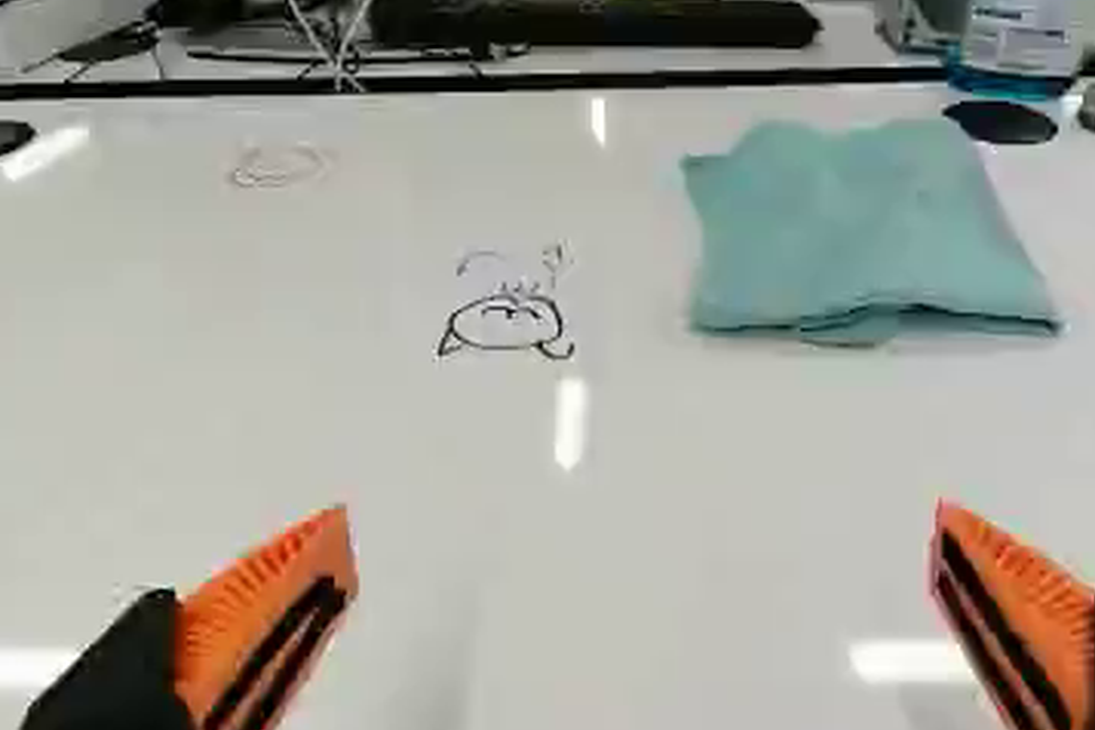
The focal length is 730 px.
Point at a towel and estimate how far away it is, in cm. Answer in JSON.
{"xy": [857, 231], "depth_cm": 41.8}
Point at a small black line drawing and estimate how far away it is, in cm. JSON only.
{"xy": [507, 320], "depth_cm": 39.3}
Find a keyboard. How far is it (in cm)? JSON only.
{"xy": [624, 23], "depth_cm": 72.5}
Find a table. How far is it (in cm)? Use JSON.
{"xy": [234, 492], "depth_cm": 30.0}
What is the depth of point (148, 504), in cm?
29.5
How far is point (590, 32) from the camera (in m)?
0.73
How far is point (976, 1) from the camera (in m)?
0.61
